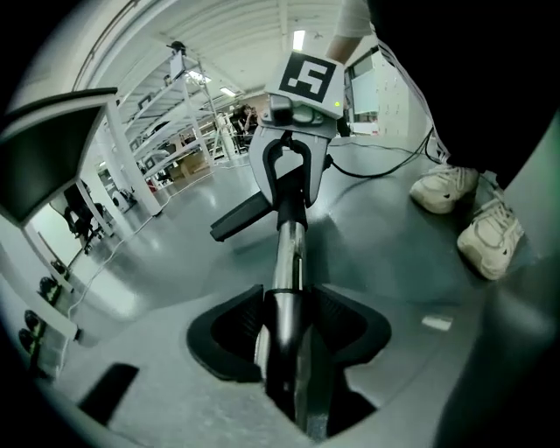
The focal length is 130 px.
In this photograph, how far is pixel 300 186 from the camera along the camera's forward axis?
0.21 m

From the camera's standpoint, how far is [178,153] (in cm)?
129.9

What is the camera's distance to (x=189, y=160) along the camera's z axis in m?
1.48

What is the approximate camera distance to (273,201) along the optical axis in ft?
0.62

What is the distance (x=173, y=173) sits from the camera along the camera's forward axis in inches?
63.19

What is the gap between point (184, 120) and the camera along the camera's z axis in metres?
1.15

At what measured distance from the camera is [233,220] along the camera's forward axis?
0.668ft

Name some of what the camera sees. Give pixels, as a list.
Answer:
- tube (284,262)
